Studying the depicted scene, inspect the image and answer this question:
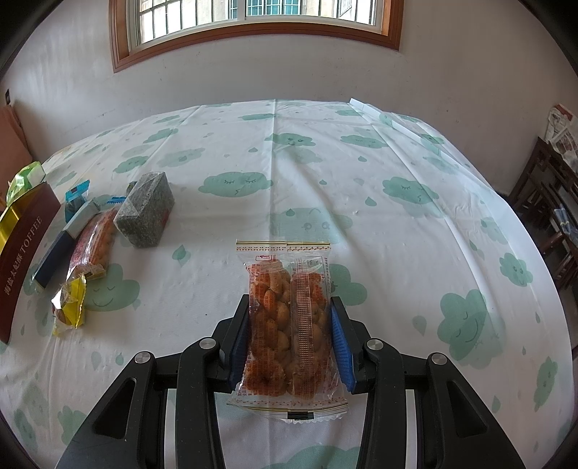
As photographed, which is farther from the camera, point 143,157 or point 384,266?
point 143,157

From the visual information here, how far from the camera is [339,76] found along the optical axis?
835mm

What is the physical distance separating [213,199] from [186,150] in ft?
0.433

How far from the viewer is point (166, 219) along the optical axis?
173mm

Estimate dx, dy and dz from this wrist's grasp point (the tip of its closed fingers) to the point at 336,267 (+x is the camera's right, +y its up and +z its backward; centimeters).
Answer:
(3.0, 2.1, -1.9)

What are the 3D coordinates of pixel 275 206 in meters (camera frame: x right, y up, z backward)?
(-0.012, 0.032, -0.187)

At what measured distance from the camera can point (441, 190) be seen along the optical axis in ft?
0.721

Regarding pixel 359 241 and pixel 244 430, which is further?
pixel 359 241

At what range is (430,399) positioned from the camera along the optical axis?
0.170 ft

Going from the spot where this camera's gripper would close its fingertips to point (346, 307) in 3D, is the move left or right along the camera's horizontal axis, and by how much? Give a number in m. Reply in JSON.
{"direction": "right", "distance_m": 0.034}

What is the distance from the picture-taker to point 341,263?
151mm

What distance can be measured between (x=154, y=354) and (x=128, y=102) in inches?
57.48

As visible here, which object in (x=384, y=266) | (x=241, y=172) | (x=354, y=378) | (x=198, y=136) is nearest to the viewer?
(x=354, y=378)

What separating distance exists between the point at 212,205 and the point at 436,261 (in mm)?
197

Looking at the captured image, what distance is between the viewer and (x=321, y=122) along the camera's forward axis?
331mm

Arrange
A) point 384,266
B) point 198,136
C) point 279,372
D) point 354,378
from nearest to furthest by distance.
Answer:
point 354,378
point 279,372
point 384,266
point 198,136

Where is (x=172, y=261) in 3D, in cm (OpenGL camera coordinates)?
(-8.7, -1.2, -14.8)

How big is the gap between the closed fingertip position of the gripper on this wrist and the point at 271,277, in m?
0.026

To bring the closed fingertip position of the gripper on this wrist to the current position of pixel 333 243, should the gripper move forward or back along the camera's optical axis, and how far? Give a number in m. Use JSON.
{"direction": "forward", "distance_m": 0.032}

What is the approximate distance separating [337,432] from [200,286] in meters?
0.121

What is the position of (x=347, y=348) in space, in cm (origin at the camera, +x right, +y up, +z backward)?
(2.3, -4.1, -7.8)

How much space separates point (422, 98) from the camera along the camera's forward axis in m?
0.850

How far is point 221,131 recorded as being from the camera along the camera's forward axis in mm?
302

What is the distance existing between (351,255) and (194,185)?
165 millimetres

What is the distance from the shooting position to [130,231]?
0.138m

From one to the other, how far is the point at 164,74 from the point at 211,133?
1028 millimetres

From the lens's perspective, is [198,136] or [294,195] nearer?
[294,195]
